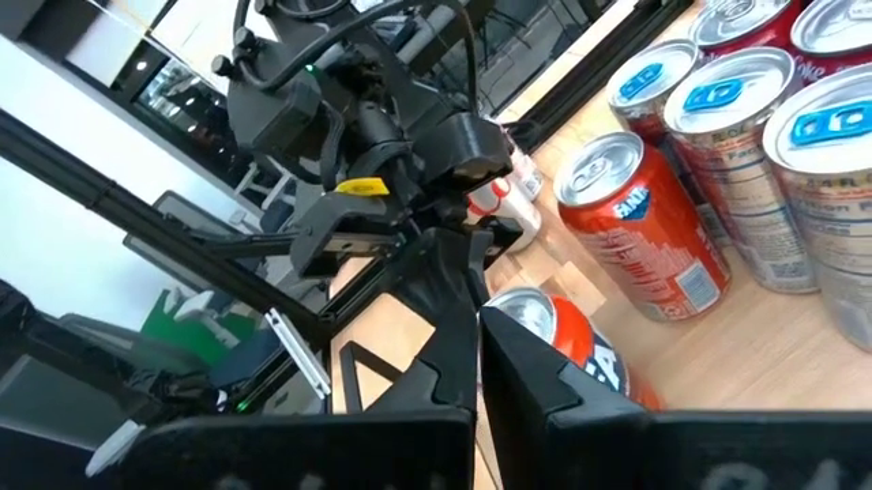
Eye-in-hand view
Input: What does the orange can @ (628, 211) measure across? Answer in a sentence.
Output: Measured across, the orange can @ (628, 211) comes to 6.0 cm.
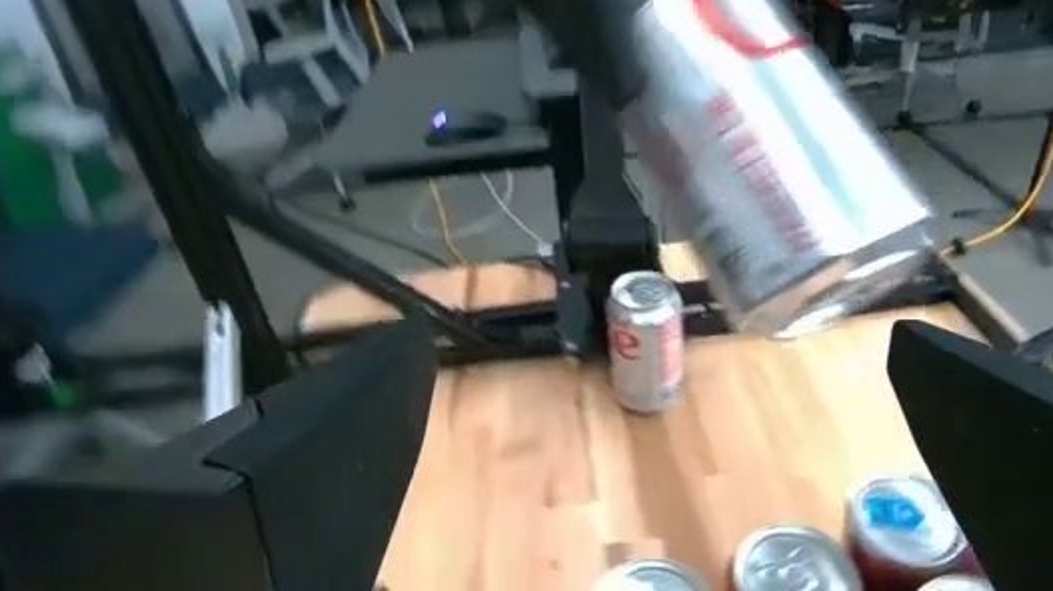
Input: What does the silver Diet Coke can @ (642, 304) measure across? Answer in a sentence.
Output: Measured across, the silver Diet Coke can @ (642, 304) comes to 6.3 cm.
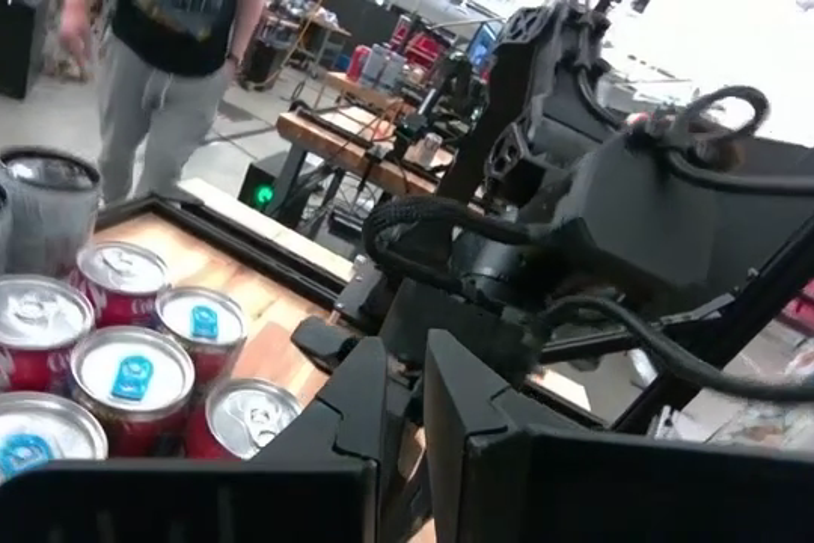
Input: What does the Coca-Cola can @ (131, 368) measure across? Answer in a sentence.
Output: Measured across, the Coca-Cola can @ (131, 368) comes to 5.0 cm.
